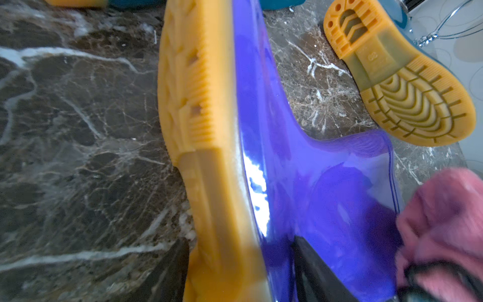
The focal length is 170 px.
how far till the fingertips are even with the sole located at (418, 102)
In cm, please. 16.1
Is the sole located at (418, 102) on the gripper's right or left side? right
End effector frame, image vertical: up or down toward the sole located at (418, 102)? up
